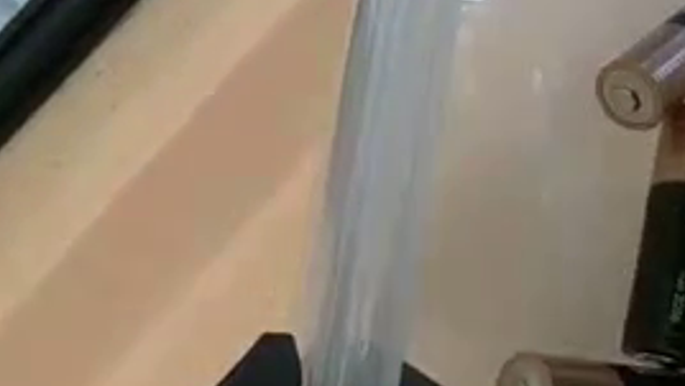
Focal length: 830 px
Is the point at x=630, y=90 set back farther from the camera than the point at x=16, y=198? (yes/no)
No.
Estimate the true distance between the point at x=630, y=90 and the point at x=504, y=118. [cm] No need to be exact.
6
Which one's further back, the point at x=545, y=139 or the point at x=139, y=134?
point at x=139, y=134
the point at x=356, y=382 further from lens than the point at x=504, y=118
(yes/no)
No.
Give the depth of the point at x=83, y=279 relative to the camera. [cm] No need to be exact.
26
